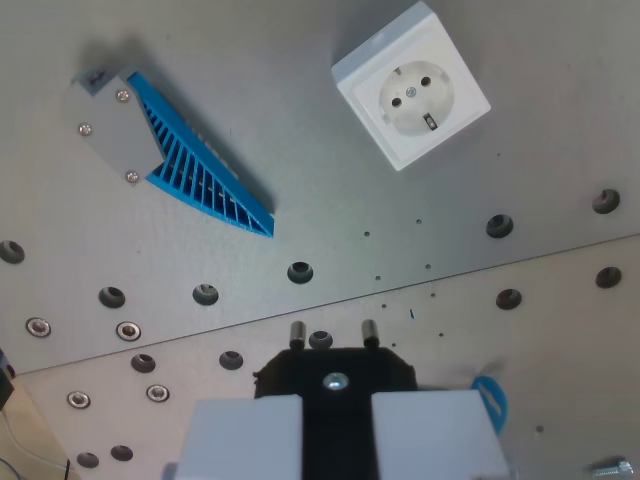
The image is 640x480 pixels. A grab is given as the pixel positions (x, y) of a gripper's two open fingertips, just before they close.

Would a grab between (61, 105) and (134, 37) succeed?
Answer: No

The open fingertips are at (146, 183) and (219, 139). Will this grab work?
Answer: Yes

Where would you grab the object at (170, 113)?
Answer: [[144, 188], [216, 128]]

